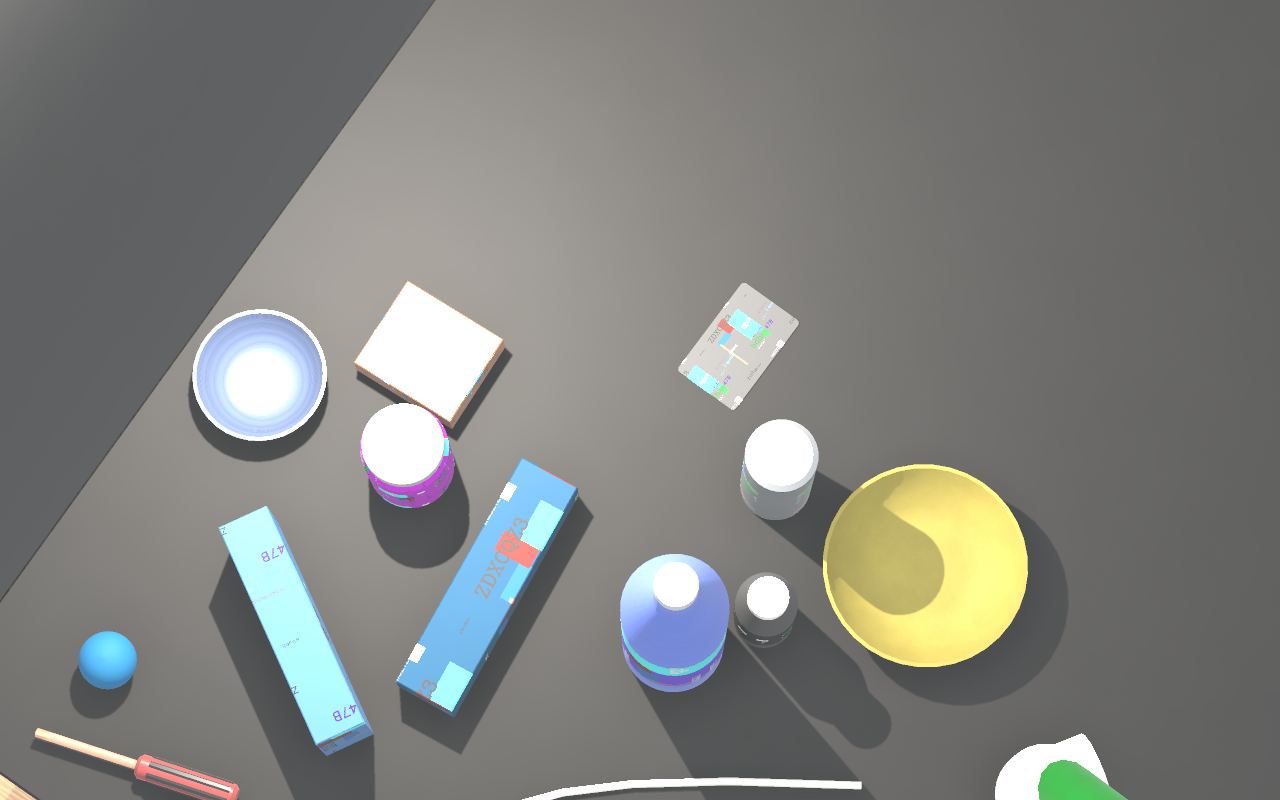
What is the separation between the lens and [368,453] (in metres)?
2.458

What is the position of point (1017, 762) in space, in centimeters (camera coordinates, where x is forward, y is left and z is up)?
(239.6, -26.8, -25.7)

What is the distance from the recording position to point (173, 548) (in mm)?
2543

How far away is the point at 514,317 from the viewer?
2.577 meters

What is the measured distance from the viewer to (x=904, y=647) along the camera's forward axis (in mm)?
2508

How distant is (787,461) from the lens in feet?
7.935

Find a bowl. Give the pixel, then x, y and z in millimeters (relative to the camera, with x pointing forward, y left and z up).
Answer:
[925,565], at (2535, -214, -124)

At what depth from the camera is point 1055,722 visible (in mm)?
2516

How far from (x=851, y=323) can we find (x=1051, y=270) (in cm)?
15.9

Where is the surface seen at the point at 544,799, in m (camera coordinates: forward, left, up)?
(2.500, 0.071, -0.295)

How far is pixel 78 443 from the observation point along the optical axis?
3072 mm

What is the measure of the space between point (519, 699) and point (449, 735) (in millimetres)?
58

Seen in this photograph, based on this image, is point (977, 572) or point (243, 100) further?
point (243, 100)

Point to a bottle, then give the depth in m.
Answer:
[765,609], 2.420 m

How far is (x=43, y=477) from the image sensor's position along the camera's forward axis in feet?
9.956

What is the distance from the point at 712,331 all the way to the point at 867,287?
0.123 metres

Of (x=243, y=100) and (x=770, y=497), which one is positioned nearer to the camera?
(x=770, y=497)

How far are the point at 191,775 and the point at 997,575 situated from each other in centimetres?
61.6
